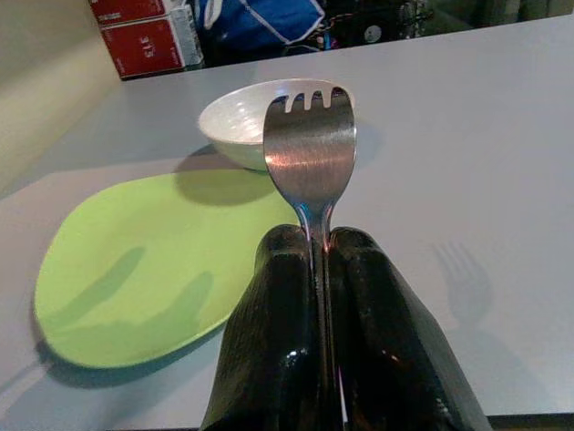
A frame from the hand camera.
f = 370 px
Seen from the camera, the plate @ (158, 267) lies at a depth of 28.9 cm.
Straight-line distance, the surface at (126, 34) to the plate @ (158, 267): 68.2 cm.
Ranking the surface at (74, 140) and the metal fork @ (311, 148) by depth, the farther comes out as the surface at (74, 140).
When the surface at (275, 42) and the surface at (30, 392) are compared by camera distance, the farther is the surface at (275, 42).
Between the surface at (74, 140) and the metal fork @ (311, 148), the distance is 54.4 cm.
